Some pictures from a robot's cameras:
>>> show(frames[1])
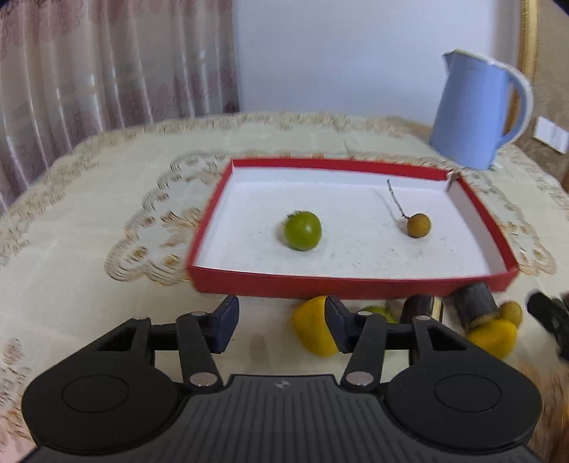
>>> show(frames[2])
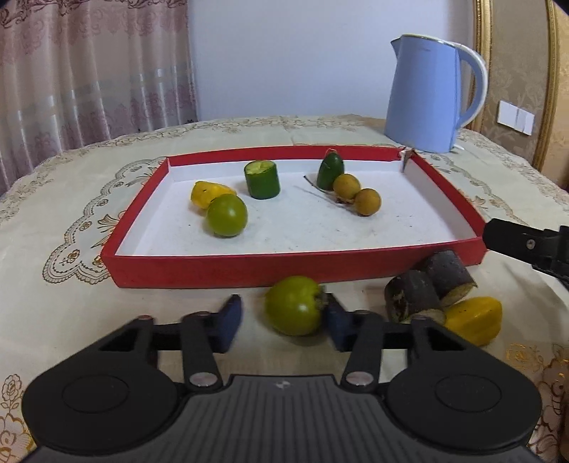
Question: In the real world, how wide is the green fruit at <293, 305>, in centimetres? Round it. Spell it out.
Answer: three centimetres

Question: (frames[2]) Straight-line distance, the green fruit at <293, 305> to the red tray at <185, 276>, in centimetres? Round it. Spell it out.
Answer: eight centimetres

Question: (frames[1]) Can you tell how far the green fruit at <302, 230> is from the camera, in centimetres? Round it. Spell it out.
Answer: twenty-three centimetres

